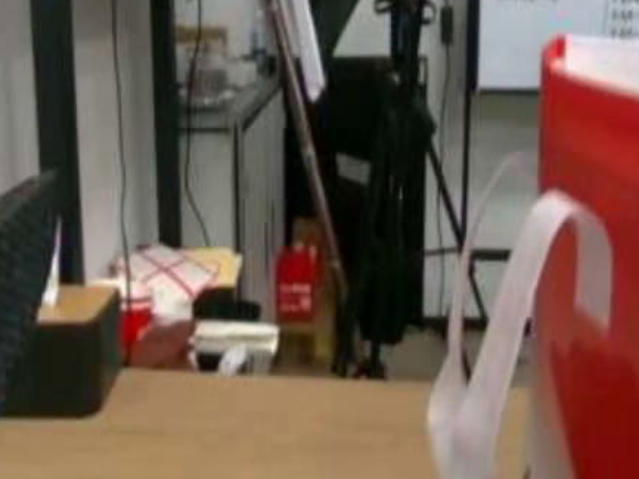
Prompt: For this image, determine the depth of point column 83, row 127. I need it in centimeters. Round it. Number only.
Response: 106

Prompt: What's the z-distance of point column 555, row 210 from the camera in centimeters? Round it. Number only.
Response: 26

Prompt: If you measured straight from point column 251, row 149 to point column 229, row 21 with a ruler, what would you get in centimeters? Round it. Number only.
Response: 80

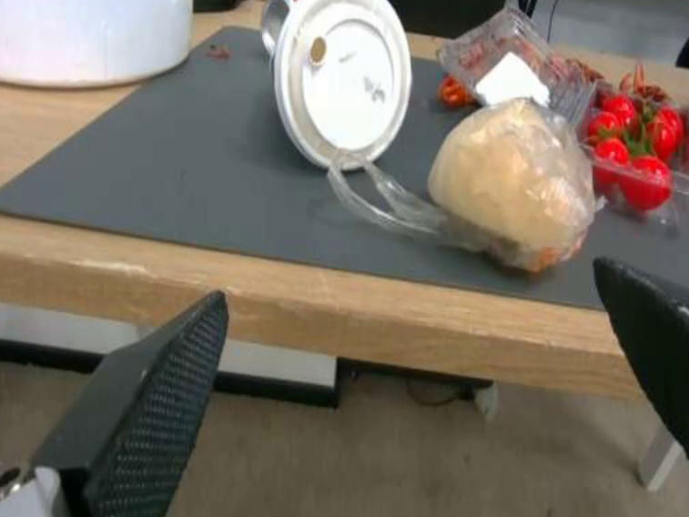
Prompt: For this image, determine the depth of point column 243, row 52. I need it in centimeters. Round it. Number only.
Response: 48

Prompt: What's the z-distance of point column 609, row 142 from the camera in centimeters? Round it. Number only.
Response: 31

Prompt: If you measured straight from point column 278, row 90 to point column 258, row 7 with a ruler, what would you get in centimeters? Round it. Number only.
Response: 47

